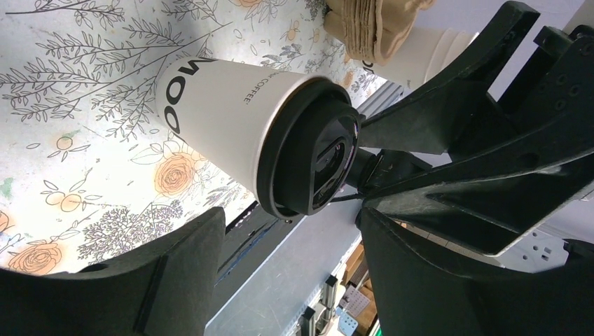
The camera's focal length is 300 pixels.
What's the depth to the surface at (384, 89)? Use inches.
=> It's about 23.7 in away.
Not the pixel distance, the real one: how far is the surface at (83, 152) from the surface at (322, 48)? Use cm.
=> roughly 27.6 cm
